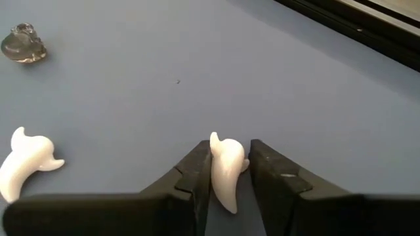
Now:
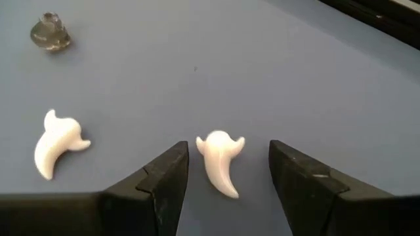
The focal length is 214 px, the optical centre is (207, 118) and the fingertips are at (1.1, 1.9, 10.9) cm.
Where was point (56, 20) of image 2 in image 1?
[30, 32]
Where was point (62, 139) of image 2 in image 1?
[31, 159]
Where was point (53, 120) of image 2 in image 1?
[22, 138]
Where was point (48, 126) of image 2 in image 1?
[15, 145]
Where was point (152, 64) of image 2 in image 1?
[135, 74]
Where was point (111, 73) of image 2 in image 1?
[90, 85]
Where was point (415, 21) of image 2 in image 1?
[393, 34]
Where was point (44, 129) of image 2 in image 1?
[11, 149]
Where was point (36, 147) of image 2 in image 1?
[1, 168]
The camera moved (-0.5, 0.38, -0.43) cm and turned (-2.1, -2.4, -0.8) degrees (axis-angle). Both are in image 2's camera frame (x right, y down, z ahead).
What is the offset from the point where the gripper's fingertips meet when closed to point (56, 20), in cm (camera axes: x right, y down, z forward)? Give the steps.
In image 1: (30, 32)
Lens distortion: small
Without the rotation = (30, 32) rotated by (2.1, 2.4, 0.8) degrees = (43, 23)
Parallax in x = 43 - 56 = -13 px
Pixels from centre = 43 - 207 = -164 px
Depth = (focal length * move right - pixels from centre * move ahead) / parallax = (214 * (-0.5) - (-164) * (-0.43)) / (-13) = (-107 - 70.52) / (-13) = -177.52 / (-13) = 13.7 cm
Right of the camera = (x - centre x) * depth / focal length = (56 - 207) * 13.7 / 214 = -9.7 cm
Down from the camera = (y - centre y) * depth / focal length = (20 - 118) * 13.7 / 214 = -6.3 cm
From the fingertips = (right, down, depth) - fingertips = (-9.7, -6.3, 13.7) - (1.1, 1.9, 10.9) = (-10.8, -8.2, 2.8) cm
Is that point where the fingertips would close? no
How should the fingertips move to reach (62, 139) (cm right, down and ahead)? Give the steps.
In image 1: (31, 159)
Lens distortion: small
Without the rotation = (31, 159) rotated by (2.1, 2.4, 0.8) degrees = (46, 147)
Parallax in x = 46 - 62 = -16 px
Pixels from centre = 46 - 207 = -161 px
Depth = (focal length * move right - pixels from centre * move ahead) / parallax = (214 * (-0.5) - (-161) * (-0.43)) / (-16) = (-107 - 69.23) / (-16) = -176.23 / (-16) = 11.0 cm
Right of the camera = (x - centre x) * depth / focal length = (62 - 207) * 11.0 / 214 = -7.5 cm
Down from the camera = (y - centre y) * depth / focal length = (139 - 118) * 11.0 / 214 = 1.1 cm
From the fingertips = (right, down, depth) - fingertips = (-7.5, 1.1, 11.0) - (1.1, 1.9, 10.9) = (-8.6, -0.8, 0.1) cm
Is that point where the fingertips would close? no
